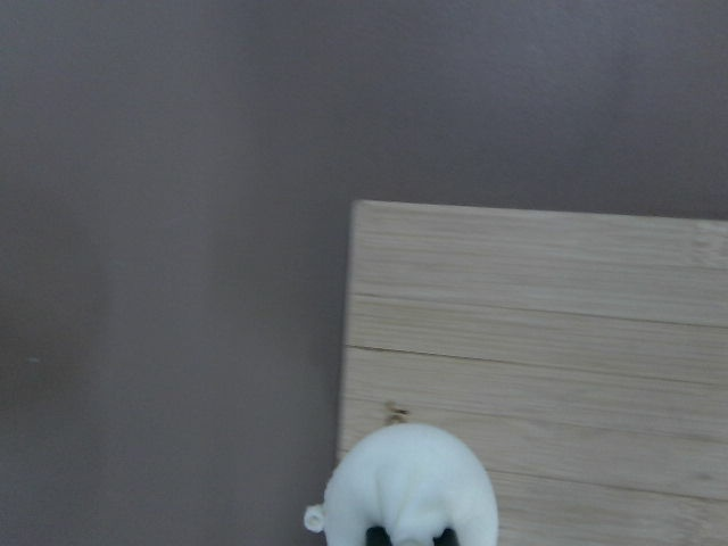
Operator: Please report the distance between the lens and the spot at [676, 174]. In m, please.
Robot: 0.229 m.
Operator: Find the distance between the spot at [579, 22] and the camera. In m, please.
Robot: 0.236 m.
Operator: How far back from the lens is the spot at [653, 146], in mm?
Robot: 231 mm.
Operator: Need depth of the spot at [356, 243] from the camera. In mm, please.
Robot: 233 mm.
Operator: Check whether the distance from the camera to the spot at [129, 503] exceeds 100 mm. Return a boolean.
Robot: True
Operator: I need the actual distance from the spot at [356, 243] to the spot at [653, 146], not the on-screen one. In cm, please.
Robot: 13.7 cm.
